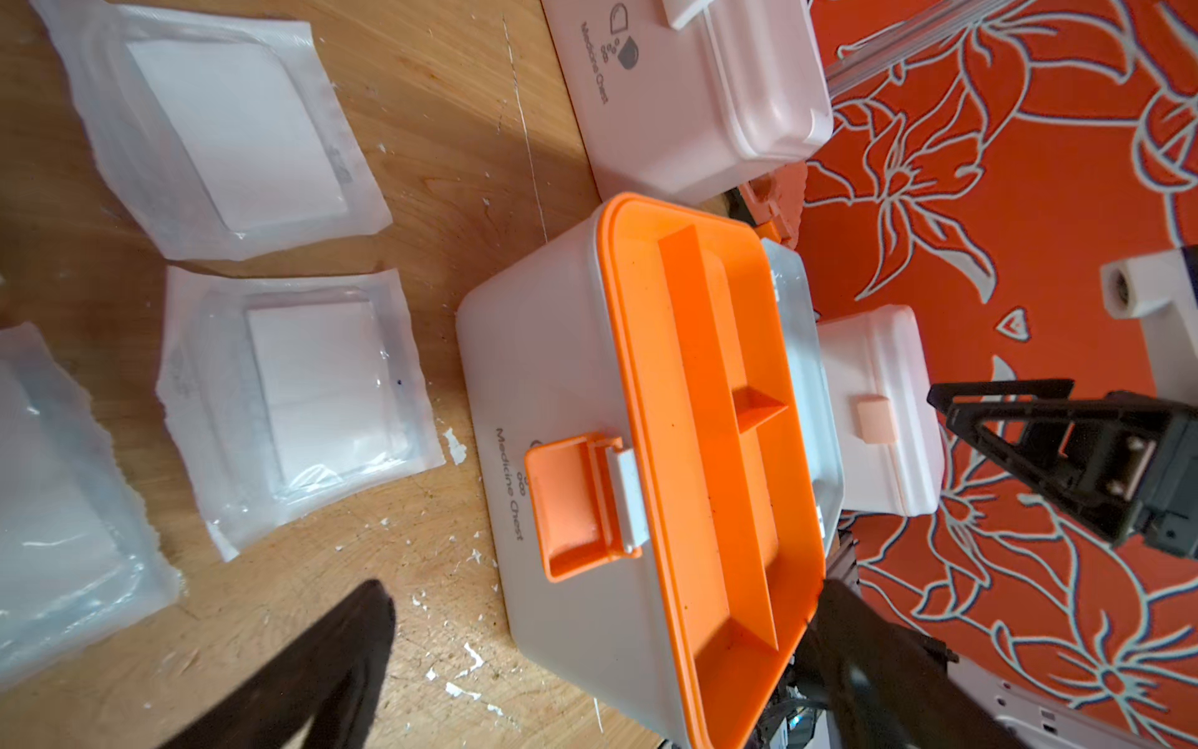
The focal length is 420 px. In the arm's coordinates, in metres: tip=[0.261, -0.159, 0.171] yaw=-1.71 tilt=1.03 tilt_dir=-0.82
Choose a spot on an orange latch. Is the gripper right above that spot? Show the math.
Orange latch: at (571, 490)
Spot straight below the gripper: (369, 539)
Error right in the picture: about 0.035 m
Error up in the picture: about 0.022 m
Picture right, in the arm's axes = (cos(yaw), sin(yaw)) = (cos(-1.71), sin(-1.71)) = (-0.139, -0.990)
Picture up, in the arm's axes = (-sin(yaw), cos(yaw)) = (0.990, -0.139)
Move = error right * picture right + error up * picture up = 0.035 * (-0.139, -0.990) + 0.022 * (0.990, -0.139) = (0.017, -0.038) m
Goal = tip + move = (0.261, -0.159) + (0.017, -0.038) = (0.278, -0.197) m
Length of the move = sqrt(0.017^2 + (-0.038)^2) = 0.042 m
Lined up (within 0.02 m)? 0.042 >= 0.02, so no
